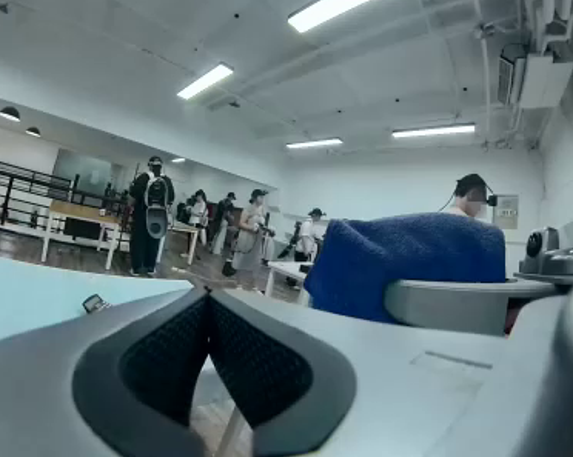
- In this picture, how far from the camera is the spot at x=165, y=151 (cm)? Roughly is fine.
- About 382cm from the camera.
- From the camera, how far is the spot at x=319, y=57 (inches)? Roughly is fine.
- It's 105in away.
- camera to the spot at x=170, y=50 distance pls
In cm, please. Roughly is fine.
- Estimated at 259cm.
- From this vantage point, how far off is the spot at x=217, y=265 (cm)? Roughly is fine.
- Somewhere near 489cm.
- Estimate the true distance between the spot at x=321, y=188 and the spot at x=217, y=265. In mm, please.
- Around 3030mm, point to point.
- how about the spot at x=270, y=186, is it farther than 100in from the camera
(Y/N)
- Y
